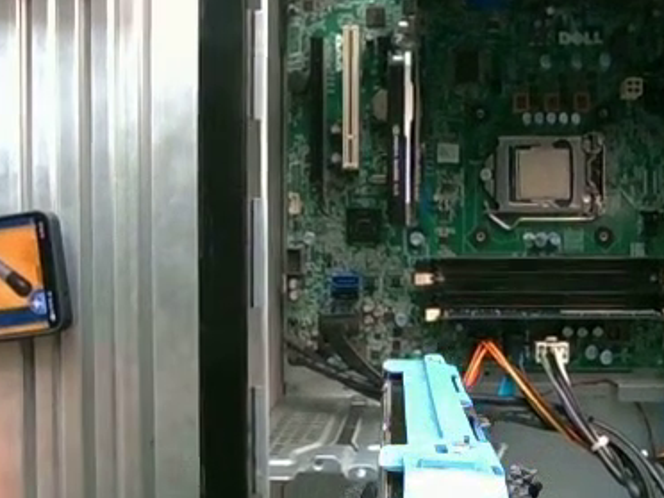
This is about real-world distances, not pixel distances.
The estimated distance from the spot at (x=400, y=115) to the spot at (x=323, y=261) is 11.5 cm.
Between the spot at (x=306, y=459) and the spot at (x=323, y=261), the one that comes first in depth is the spot at (x=306, y=459).
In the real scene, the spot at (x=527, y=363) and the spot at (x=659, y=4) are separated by 23.3 cm, point to point.
